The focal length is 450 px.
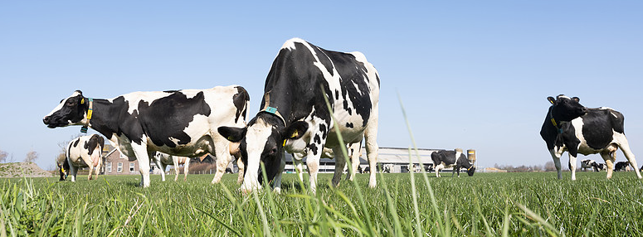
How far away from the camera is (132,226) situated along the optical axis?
81.2 inches

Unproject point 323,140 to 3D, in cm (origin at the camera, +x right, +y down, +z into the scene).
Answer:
(2, 30, 618)

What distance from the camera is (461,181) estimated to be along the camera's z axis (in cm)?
907

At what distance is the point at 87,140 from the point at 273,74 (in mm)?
16486

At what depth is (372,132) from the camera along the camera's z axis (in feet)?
28.5

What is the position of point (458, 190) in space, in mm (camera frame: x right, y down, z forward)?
(1628, 854, 5296)

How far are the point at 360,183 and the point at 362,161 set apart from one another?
64772 millimetres

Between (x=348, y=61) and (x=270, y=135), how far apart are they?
10.1 feet

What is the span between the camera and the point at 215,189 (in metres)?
5.51

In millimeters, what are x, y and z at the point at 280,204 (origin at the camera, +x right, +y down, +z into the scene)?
(-262, 541, 2822)

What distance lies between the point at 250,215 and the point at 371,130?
21.3 ft

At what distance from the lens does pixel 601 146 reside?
13454 millimetres

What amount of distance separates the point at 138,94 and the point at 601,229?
10.1m

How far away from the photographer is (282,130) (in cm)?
540

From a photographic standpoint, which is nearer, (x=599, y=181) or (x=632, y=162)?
(x=599, y=181)

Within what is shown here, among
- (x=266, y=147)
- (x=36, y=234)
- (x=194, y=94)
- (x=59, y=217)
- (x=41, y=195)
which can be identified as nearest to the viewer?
(x=36, y=234)

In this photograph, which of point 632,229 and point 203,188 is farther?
point 203,188

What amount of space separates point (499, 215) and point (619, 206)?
30.0 inches

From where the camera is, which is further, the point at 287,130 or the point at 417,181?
the point at 417,181

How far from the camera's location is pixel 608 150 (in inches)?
547

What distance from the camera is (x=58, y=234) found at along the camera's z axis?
69.2 inches

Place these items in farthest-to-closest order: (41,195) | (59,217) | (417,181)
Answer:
(417,181)
(41,195)
(59,217)

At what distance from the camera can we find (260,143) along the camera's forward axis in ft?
16.6
